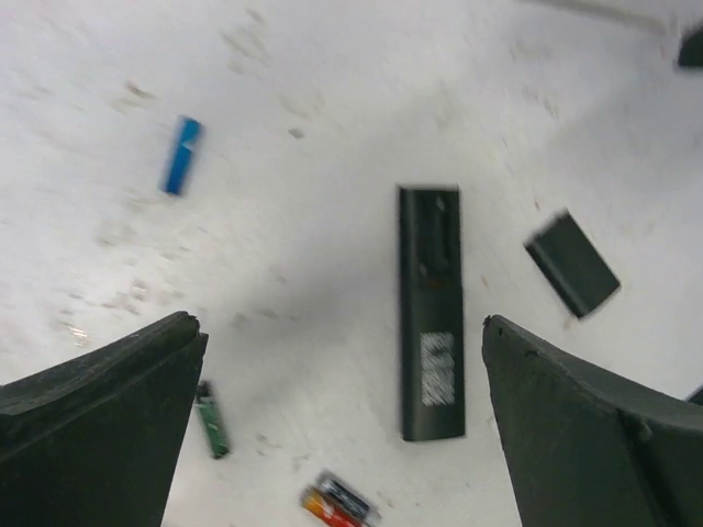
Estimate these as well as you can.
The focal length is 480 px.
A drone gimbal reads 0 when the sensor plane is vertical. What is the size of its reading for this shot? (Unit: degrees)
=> 78
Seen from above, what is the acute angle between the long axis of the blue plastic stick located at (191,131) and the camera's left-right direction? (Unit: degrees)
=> 76
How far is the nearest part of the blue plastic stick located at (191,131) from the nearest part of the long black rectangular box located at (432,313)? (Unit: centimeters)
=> 11.8
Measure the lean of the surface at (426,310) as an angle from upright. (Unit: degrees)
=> 88
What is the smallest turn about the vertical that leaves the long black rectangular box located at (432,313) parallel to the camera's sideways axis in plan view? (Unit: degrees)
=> 90
